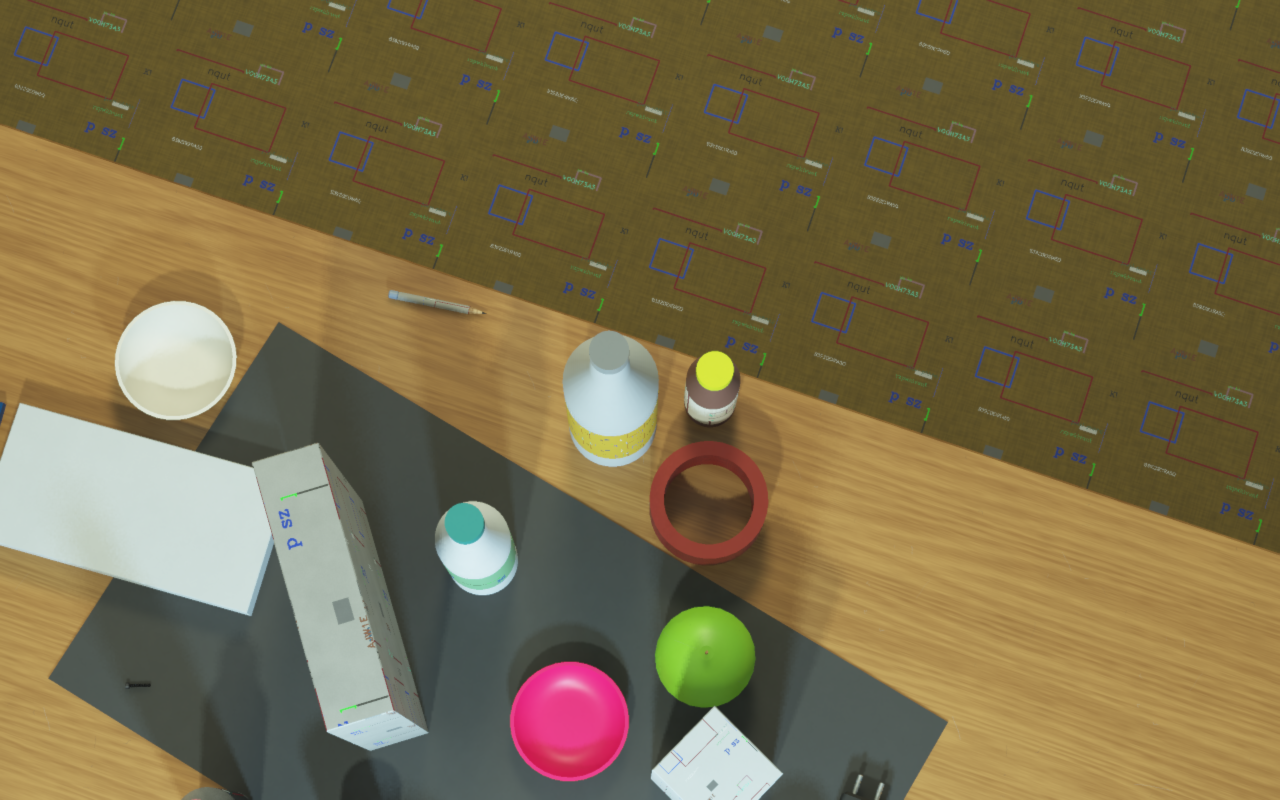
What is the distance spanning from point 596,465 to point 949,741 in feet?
1.248

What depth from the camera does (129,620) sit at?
2.060m

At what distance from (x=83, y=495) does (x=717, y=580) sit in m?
0.543

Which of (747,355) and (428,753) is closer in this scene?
(428,753)

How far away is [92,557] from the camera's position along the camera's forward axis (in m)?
2.045

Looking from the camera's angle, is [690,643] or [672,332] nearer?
[690,643]

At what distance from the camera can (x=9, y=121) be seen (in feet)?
10.021

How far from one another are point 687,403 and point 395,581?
292 mm

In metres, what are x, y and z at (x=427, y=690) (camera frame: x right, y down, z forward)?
(-0.180, 0.246, 2.050)

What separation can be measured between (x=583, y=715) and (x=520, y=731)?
55 mm

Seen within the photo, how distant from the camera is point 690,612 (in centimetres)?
200.6

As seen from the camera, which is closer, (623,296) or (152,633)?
(152,633)

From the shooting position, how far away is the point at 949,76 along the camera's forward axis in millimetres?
3068

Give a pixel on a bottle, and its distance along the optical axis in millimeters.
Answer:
(476, 547), 1883 millimeters

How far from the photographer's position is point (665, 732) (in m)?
2.043

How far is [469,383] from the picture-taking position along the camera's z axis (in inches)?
82.72

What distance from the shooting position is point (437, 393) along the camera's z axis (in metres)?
2.099

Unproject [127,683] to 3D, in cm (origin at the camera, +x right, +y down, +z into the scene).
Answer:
(-43.3, 23.9, 204.5)
